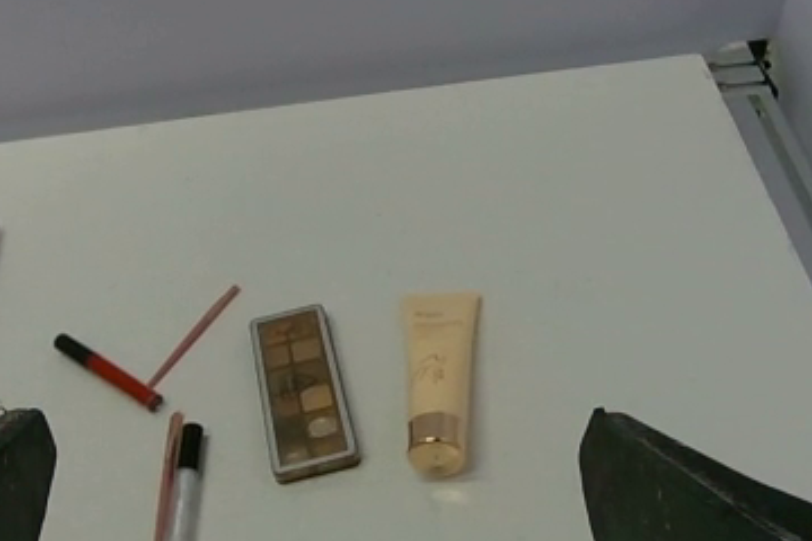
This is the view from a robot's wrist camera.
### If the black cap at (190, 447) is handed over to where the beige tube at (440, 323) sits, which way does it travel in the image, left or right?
Right

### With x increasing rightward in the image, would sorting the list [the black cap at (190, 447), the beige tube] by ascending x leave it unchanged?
Yes

